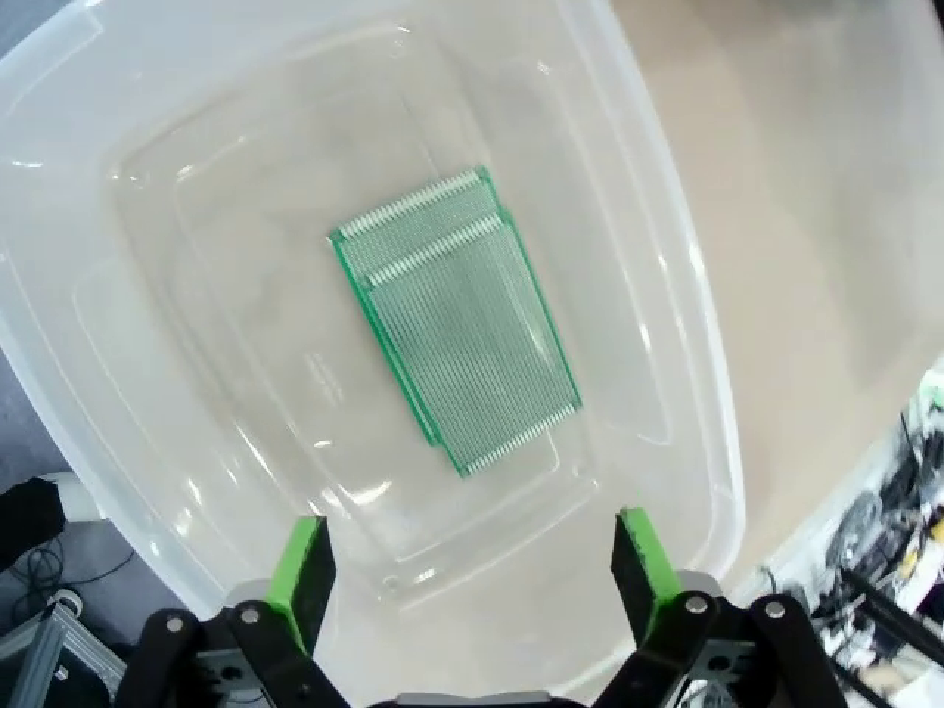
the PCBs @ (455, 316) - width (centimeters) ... 8.4
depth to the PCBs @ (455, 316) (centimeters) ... 25.5
